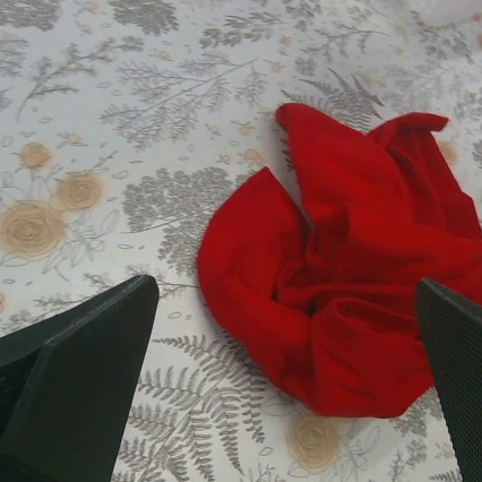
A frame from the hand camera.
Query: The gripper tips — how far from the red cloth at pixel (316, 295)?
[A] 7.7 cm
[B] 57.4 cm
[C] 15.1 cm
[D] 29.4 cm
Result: [C] 15.1 cm
